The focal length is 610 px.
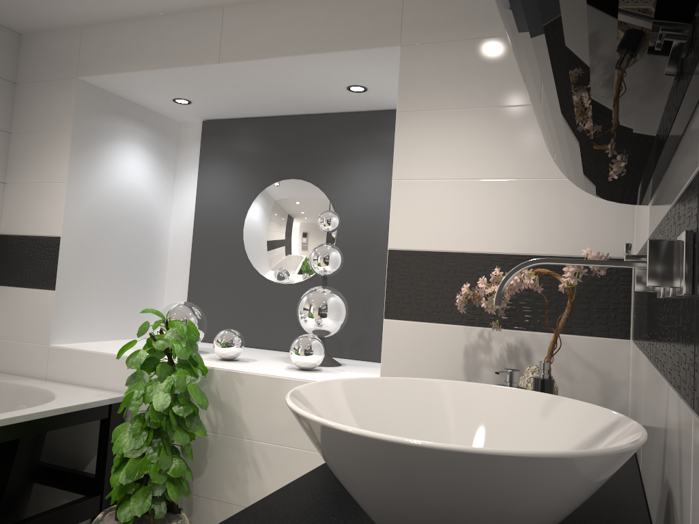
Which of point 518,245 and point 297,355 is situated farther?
point 297,355

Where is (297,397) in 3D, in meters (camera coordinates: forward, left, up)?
(1.01, 0.09, -0.26)

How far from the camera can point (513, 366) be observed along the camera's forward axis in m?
2.20

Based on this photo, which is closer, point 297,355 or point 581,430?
point 581,430

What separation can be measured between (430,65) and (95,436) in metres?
2.31

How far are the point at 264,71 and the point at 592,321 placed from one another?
6.05 ft

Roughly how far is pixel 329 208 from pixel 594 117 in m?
2.31

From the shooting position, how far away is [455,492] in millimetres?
755

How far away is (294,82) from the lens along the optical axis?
3027mm

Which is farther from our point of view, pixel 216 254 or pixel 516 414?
pixel 216 254

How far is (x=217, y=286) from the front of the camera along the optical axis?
3.69 m

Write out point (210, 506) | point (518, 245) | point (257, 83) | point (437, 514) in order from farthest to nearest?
point (257, 83) > point (210, 506) > point (518, 245) > point (437, 514)

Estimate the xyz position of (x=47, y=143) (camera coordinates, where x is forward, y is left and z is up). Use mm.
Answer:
(3216, 1606, 524)

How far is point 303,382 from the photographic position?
251 centimetres

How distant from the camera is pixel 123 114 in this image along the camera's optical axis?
349 centimetres

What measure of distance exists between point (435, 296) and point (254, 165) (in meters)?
1.75

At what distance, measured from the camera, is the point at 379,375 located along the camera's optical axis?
2.77 metres

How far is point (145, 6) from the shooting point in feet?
9.59

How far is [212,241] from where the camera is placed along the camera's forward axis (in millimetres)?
3740

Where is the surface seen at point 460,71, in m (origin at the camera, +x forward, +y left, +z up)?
(2.38, -0.44, 0.67)

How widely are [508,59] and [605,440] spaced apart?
1.70 m

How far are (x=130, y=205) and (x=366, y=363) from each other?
167 cm

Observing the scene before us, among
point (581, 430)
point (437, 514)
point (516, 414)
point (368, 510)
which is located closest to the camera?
point (437, 514)
